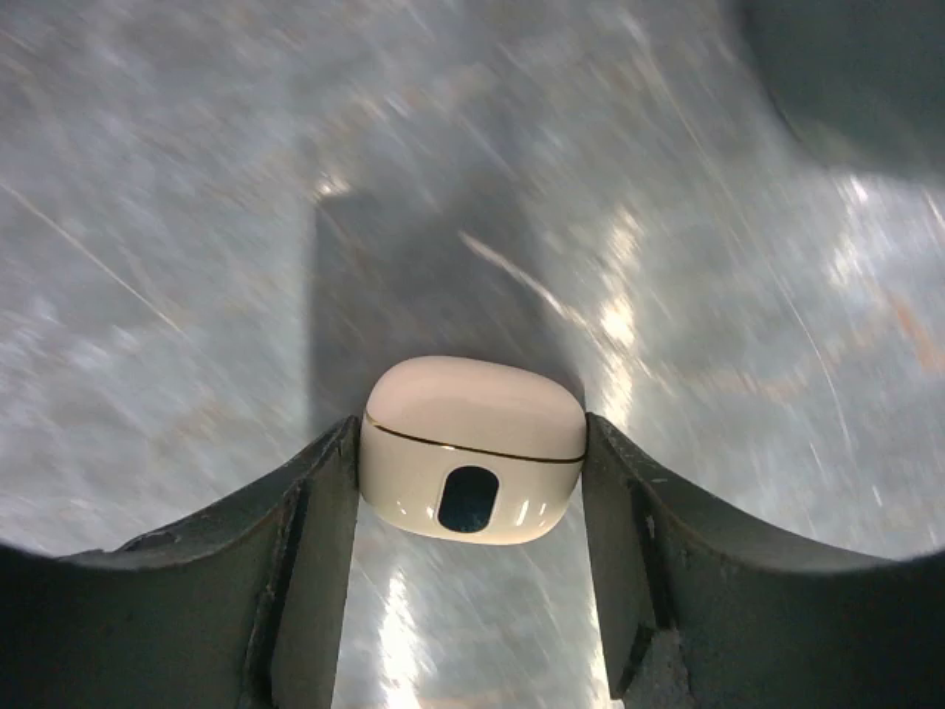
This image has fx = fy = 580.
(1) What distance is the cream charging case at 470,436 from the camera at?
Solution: ~0.126 m
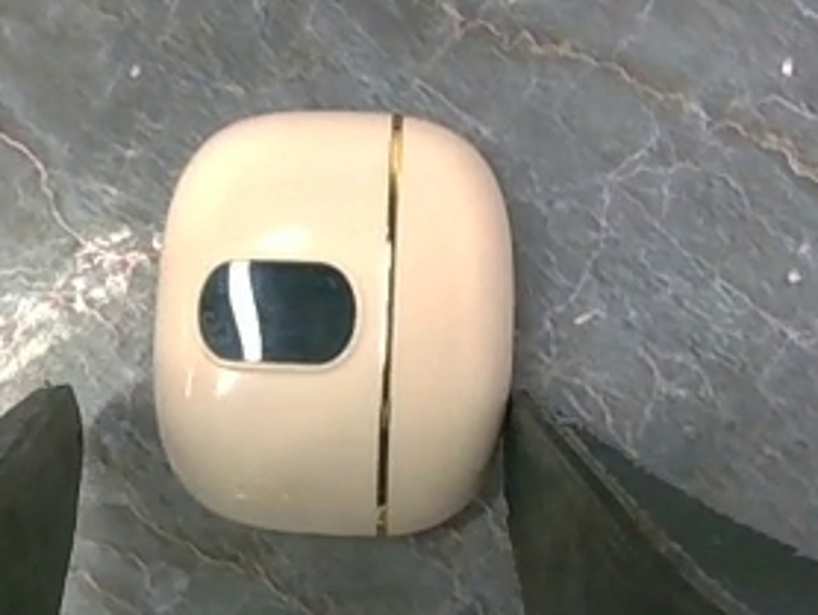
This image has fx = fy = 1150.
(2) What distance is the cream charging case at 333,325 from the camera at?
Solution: ~0.136 m
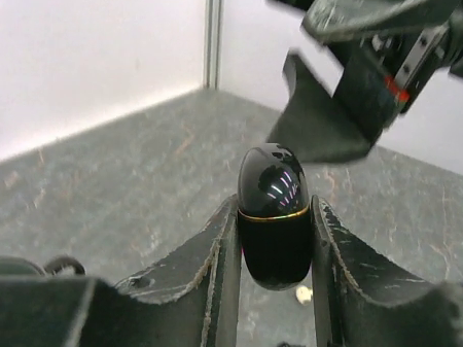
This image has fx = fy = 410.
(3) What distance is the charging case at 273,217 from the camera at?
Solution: ~0.121 m
